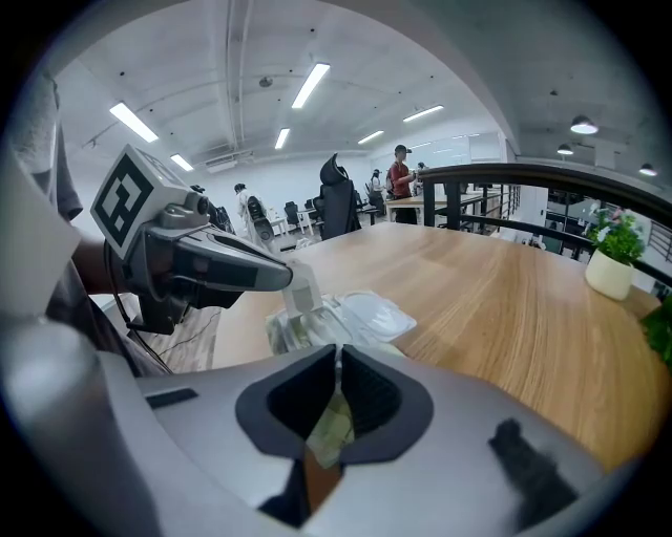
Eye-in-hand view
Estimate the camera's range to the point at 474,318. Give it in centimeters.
About 18.4 cm
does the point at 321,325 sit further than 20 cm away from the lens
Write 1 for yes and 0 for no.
0
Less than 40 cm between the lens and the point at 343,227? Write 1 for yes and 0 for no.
0
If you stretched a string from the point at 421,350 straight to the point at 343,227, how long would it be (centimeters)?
About 80.6 cm
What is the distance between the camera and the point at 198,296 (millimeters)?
About 136 mm
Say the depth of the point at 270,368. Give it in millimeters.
About 67 mm
